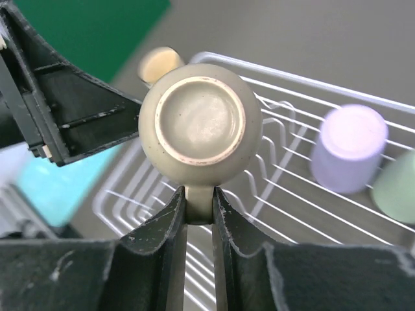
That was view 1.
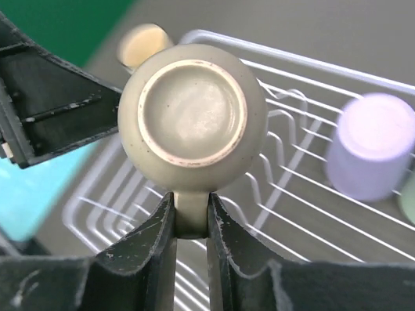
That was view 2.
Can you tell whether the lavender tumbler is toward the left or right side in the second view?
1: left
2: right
2
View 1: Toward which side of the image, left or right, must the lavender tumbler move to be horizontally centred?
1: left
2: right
1
